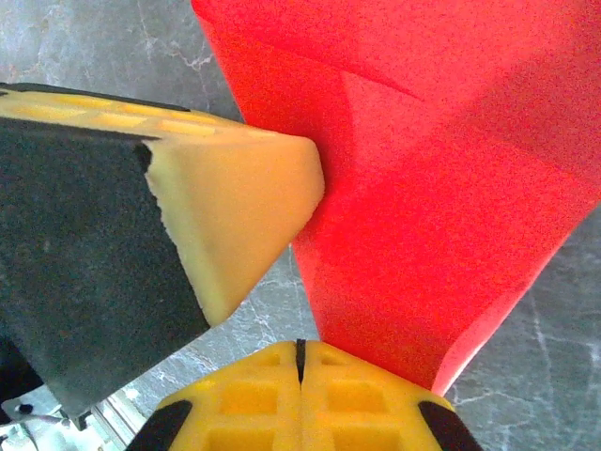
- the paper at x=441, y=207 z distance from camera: 6.9 cm
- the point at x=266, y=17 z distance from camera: 8.4 cm
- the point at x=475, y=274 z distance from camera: 6.8 cm
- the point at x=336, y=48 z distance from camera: 7.5 cm
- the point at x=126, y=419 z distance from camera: 25.0 cm
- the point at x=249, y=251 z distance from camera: 6.9 cm
